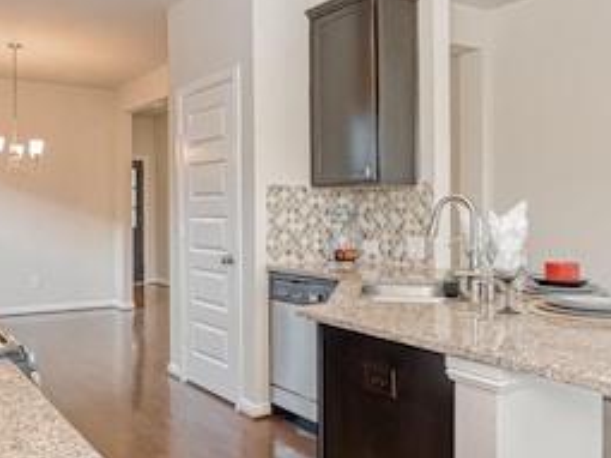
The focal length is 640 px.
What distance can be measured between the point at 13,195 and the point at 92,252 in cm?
114

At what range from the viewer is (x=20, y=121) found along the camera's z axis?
22.9 ft

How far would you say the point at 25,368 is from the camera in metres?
1.58

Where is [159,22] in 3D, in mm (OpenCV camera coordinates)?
(-1182, -1648, 4930)

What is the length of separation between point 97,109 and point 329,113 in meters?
4.76

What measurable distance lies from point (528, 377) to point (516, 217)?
0.52 m

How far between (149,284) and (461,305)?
7432mm

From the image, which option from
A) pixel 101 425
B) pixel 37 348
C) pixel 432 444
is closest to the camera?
pixel 432 444

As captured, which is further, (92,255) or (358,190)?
(92,255)

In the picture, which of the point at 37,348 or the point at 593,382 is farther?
the point at 37,348

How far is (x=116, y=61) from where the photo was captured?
617 cm

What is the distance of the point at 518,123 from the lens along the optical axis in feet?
15.6

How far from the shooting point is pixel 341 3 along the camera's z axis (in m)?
3.60

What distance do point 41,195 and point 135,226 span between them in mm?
1602

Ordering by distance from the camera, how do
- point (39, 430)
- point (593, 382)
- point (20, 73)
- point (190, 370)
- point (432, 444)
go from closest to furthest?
point (39, 430)
point (593, 382)
point (432, 444)
point (190, 370)
point (20, 73)

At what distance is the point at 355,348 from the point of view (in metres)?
1.95

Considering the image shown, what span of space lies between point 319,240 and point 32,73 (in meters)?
4.36

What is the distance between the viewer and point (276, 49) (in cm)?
378

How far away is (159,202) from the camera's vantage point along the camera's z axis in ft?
30.1

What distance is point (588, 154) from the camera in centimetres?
434

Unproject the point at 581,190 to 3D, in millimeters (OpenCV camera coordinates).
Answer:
(1784, -262, 4381)

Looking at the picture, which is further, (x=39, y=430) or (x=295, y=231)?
(x=295, y=231)

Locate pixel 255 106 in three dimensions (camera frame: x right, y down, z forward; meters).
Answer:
(-0.31, -0.72, 3.70)
